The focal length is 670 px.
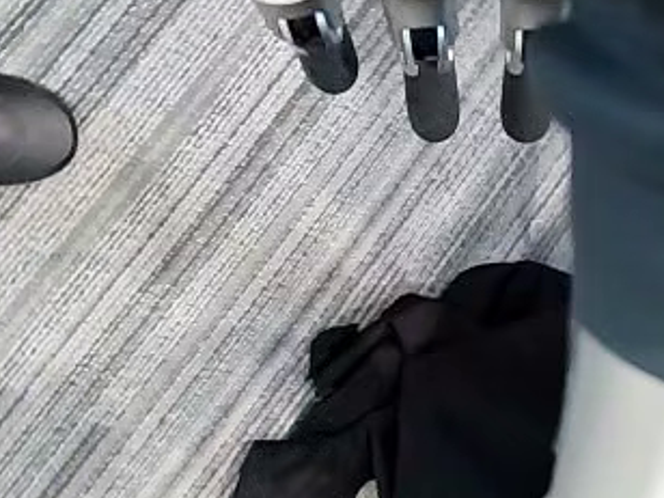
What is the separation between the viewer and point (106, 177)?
1.507 ft

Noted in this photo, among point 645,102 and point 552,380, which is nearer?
point 645,102

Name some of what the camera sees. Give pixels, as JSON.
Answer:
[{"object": "black laundry", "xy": [430, 430]}]

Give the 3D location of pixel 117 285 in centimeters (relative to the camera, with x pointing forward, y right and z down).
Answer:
(47.4, -13.1, 2.4)

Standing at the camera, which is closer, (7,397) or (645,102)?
(645,102)

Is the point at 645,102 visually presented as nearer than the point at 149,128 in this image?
Yes

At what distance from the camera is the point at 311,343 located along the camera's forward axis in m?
0.520

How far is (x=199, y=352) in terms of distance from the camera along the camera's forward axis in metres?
0.496

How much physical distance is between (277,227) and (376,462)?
0.197 meters

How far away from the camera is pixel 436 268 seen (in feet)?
1.790

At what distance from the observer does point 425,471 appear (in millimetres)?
515

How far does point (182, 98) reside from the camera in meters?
0.460

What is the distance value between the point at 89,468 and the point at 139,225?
0.165 meters

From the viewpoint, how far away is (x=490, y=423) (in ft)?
1.645

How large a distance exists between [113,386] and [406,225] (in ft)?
0.744

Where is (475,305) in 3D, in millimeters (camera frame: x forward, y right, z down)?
(549, 118, 47)

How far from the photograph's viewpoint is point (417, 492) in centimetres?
52.1
